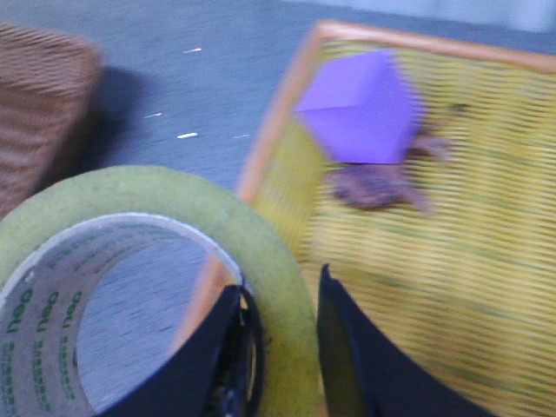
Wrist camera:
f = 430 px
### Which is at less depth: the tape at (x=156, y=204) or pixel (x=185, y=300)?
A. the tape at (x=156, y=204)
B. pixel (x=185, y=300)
A.

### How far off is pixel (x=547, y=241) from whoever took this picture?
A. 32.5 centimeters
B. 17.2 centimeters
A.

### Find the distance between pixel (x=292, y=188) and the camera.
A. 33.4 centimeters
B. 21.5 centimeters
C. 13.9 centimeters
A.

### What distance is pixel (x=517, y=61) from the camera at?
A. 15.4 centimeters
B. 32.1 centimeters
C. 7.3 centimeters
B.

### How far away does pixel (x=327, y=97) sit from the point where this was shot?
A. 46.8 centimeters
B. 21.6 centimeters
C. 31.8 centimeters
C.

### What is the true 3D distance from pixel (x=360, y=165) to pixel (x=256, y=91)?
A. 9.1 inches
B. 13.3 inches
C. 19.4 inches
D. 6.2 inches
D.

